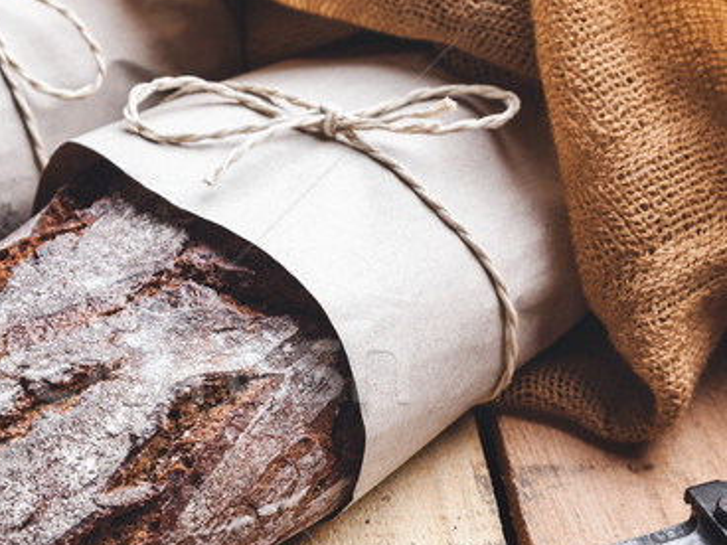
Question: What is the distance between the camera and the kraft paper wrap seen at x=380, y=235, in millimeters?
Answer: 485 millimeters

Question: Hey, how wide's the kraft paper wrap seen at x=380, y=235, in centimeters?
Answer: 14.0 centimeters

